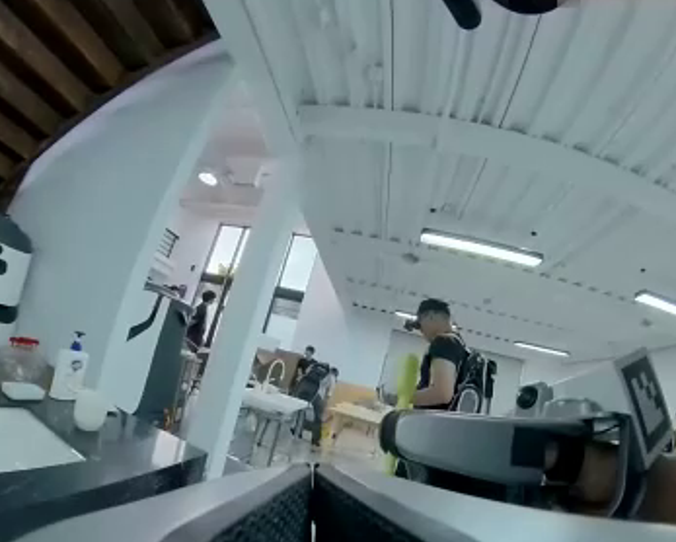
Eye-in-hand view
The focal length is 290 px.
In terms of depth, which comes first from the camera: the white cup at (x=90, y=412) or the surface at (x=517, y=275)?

The white cup at (x=90, y=412).

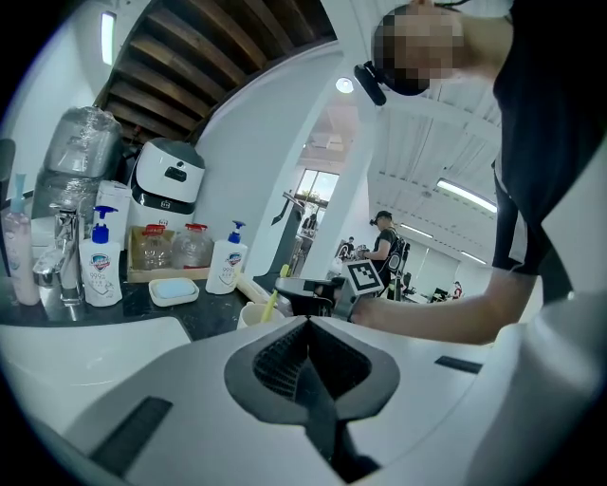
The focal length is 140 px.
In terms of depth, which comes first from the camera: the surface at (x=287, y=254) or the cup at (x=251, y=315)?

The cup at (x=251, y=315).

